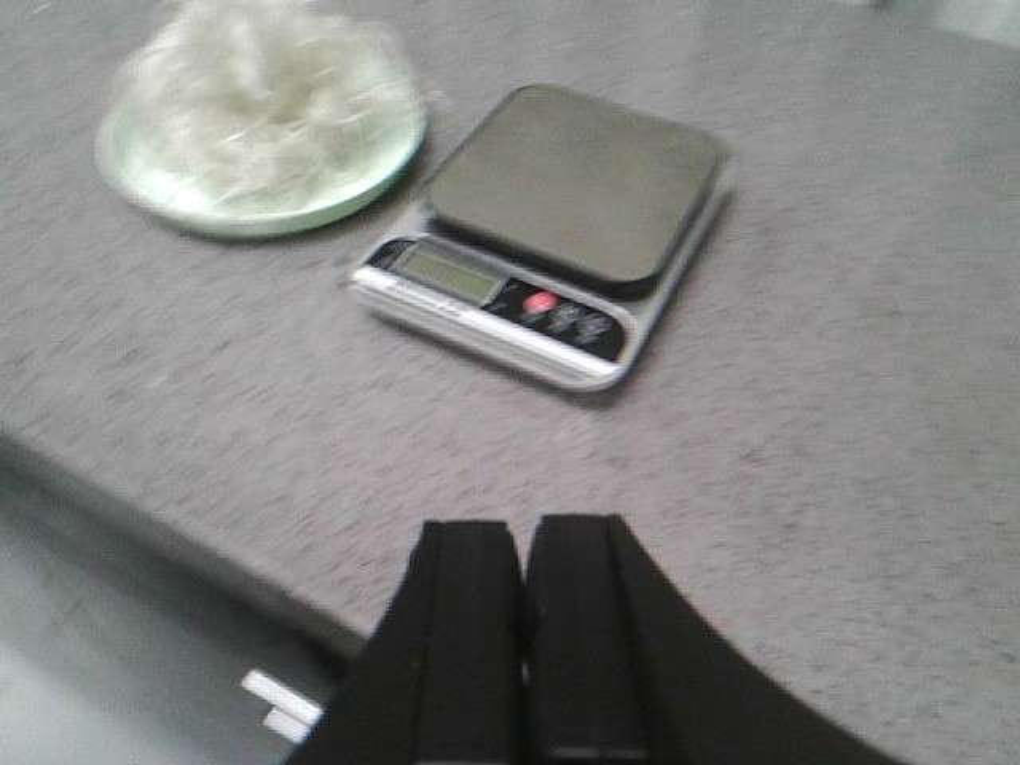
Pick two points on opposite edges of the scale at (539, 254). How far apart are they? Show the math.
Real size ≈ 14.2 cm
Edge pixels: (441, 167), (670, 294)
Size in the image = √((670 − 441)² + (294 − 167)²) = 262 px
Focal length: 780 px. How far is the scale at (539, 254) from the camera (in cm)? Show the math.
Depth = focal length × real size ÷ size in the image = 780 × 14.2 ÷ 262 = 42.3 cm
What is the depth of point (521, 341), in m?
0.371
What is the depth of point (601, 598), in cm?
9.4
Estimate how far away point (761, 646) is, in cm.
30.3
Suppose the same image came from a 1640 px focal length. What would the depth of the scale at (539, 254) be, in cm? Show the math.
Depth = focal length × real size ÷ size in the image = 1640 × 14.2 ÷ 262 = 88.9 cm
